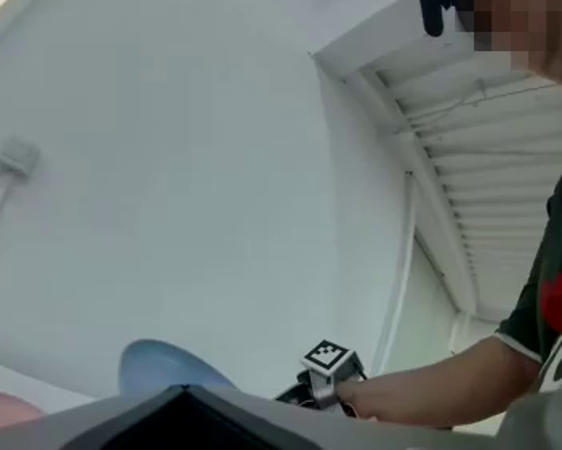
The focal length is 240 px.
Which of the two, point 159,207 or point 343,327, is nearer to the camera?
point 159,207

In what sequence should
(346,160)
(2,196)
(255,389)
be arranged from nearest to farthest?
(2,196) < (255,389) < (346,160)

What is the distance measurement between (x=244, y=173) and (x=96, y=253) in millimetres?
543

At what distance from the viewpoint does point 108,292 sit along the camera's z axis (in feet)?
1.597

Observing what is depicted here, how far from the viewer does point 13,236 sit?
34.0cm

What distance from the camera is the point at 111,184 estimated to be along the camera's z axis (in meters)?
0.530

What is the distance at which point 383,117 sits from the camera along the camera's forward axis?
5.239ft

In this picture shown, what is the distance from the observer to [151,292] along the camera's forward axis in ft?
1.865

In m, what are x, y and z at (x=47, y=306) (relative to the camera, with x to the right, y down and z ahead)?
(-0.548, 0.184, 0.372)

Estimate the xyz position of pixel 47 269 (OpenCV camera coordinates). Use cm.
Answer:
(-54.6, 8.9, 38.8)

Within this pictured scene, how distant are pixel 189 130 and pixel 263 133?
303mm

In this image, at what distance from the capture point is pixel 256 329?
0.809 metres

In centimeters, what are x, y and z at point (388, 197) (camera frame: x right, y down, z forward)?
(69.9, -18.4, 165.5)

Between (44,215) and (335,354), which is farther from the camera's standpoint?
(44,215)

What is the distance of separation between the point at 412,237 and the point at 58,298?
208.0 centimetres

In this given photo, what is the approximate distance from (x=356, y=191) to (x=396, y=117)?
0.708m

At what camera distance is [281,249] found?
36.21 inches

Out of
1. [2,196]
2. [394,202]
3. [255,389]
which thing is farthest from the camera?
[394,202]

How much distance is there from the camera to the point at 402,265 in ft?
5.681

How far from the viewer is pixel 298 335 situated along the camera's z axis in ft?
3.140

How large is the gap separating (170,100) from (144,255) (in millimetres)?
495

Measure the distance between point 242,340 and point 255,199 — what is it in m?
0.491
